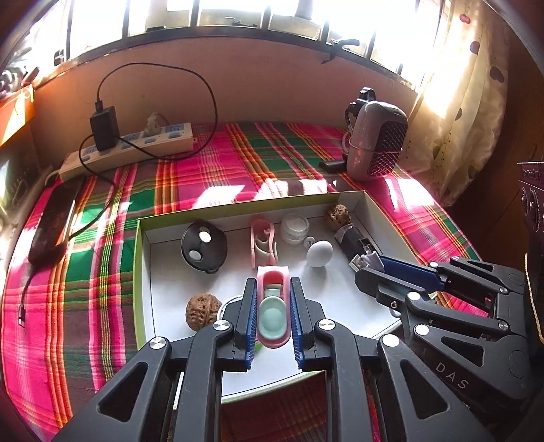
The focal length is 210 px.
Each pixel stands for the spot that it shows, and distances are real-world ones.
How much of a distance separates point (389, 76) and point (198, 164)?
567 millimetres

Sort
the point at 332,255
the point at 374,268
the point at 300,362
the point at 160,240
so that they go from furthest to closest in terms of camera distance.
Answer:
the point at 332,255 → the point at 160,240 → the point at 374,268 → the point at 300,362

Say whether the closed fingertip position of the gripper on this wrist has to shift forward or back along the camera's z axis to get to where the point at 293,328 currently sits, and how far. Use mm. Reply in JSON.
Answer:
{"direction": "back", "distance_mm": 43}

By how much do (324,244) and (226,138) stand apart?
0.903ft

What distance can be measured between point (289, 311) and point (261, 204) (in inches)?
4.34

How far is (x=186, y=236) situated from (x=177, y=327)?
0.238 feet

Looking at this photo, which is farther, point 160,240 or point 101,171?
point 101,171

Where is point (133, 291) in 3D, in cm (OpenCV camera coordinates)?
(-9.1, 4.0, 11.2)

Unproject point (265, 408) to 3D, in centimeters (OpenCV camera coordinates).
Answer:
(-0.5, 12.2, 10.6)

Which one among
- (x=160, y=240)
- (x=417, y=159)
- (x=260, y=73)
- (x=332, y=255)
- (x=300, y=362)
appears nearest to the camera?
(x=300, y=362)

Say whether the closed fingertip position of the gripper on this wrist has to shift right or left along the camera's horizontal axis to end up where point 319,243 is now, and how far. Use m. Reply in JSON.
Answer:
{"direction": "right", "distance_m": 0.041}

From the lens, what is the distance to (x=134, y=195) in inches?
8.63

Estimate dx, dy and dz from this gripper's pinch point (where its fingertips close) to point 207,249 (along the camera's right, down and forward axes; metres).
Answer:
(-0.053, -0.019, 0.036)

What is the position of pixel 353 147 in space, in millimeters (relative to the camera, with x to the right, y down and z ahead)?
(119, -123, 275)

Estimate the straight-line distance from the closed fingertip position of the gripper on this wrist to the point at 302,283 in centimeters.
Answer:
5.5

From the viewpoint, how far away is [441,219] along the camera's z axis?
0.978 feet

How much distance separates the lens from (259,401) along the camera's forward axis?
109mm

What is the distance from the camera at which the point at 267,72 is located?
34.1 centimetres

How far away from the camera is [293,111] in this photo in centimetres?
43.1

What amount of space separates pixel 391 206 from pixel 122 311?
14.09 inches

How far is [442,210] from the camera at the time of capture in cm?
32.1

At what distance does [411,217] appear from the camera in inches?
10.91

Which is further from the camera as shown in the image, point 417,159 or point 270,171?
point 417,159

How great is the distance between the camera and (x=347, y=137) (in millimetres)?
448

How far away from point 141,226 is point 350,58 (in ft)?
1.768

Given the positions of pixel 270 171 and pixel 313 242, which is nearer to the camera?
pixel 313 242

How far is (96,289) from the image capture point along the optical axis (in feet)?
0.441
